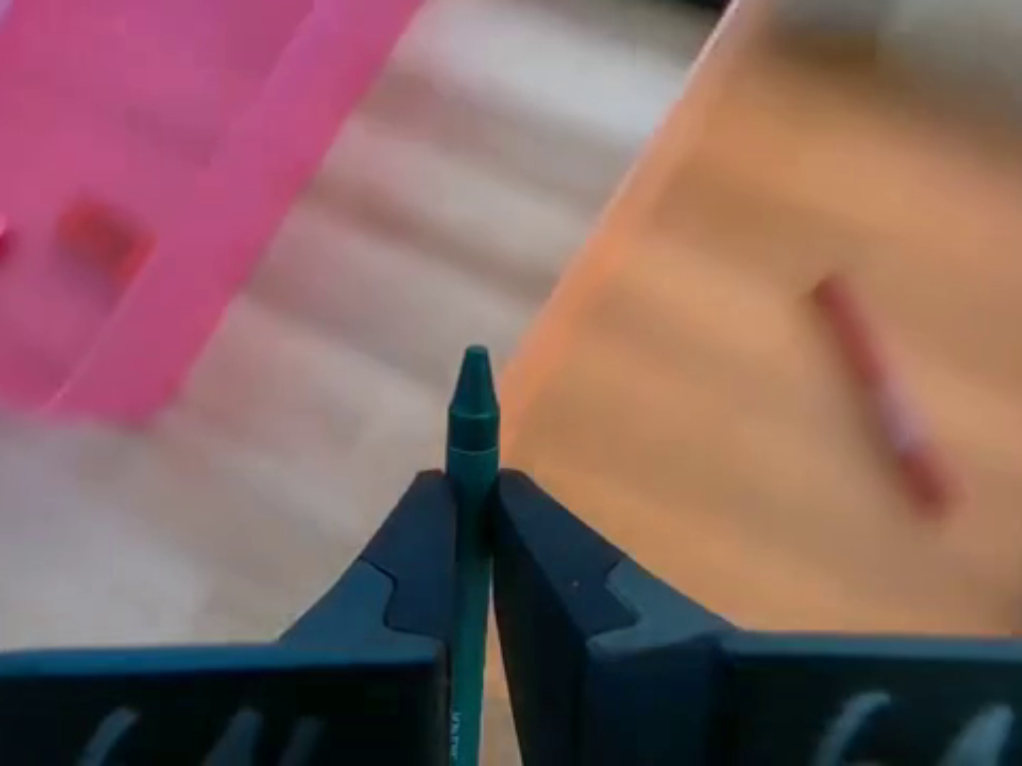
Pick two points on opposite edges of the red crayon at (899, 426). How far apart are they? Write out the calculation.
Real size ≈ 8.6 cm
Edge pixels: (826, 277), (941, 510)
Size in pixels = √((941 − 826)² + (510 − 277)²) = 260 px
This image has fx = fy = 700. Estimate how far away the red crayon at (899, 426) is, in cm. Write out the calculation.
Depth = focal length × real size / size in pixels = 700 × 8.6 / 260 = 23.2 cm
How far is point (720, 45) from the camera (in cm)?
21.6
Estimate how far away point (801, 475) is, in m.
0.232
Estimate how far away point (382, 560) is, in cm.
7.5
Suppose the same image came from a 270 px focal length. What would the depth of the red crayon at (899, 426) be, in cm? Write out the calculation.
Depth = focal length × real size / size in pixels = 270 × 8.6 / 260 = 8.9 cm
